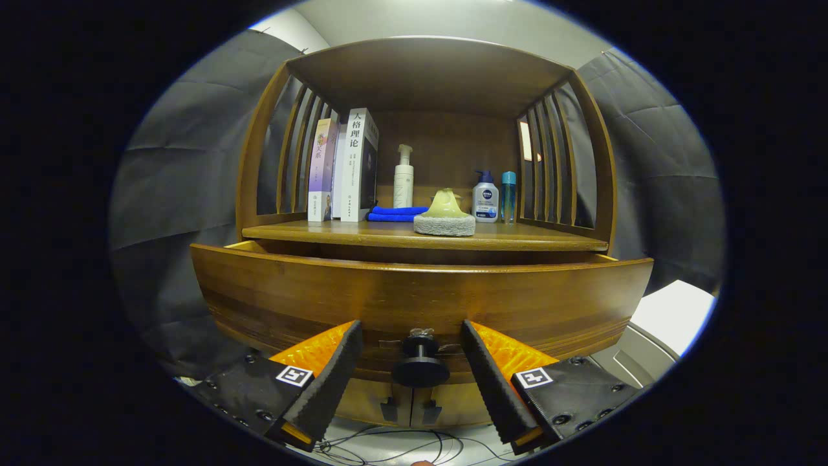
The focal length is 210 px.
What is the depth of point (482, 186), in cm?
46.1
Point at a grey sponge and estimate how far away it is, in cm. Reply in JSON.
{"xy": [429, 225], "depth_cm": 23.8}
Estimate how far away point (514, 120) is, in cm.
49.7
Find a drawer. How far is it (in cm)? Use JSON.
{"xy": [286, 288], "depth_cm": 14.0}
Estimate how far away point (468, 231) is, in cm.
24.0
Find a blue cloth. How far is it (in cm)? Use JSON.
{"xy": [403, 211], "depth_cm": 41.1}
